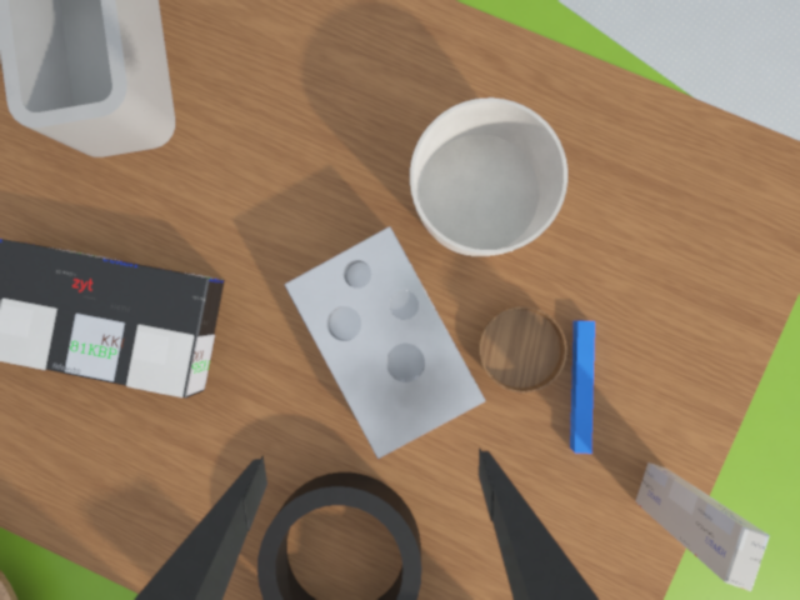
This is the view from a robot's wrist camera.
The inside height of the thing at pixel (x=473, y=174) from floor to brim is 3.7cm.
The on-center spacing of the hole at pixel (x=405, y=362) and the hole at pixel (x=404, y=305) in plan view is 3.4cm.
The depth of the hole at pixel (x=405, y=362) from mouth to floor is 1.2cm.
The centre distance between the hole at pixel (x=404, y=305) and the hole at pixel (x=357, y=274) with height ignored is 3.3cm.
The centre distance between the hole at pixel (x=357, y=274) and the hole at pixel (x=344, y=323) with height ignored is 3.0cm.
